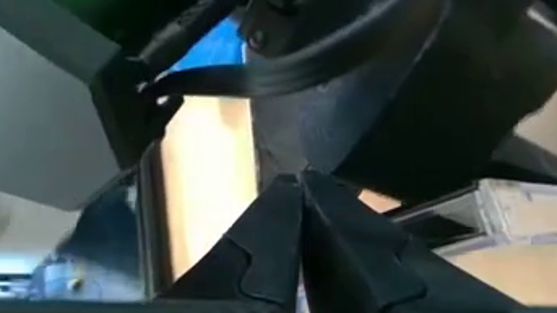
The estimated depth of the surface at (328, 7) from the camera is 11.4 centimetres.
Depth-wise, the surface at (418, 83) exceeds the surface at (462, 286) by 4.2 centimetres.
As far as I can tell, the surface at (280, 245) is 7.6 centimetres from the camera.
Measured from the camera, the surface at (281, 261) is 7.1 centimetres away.
From where the picture was taken, the surface at (483, 265) is about 22.6 centimetres away.
The surface at (265, 200) has a depth from the camera of 9.3 centimetres.
The segment joining the surface at (280, 245) and the surface at (328, 7) has a length of 6.1 centimetres.
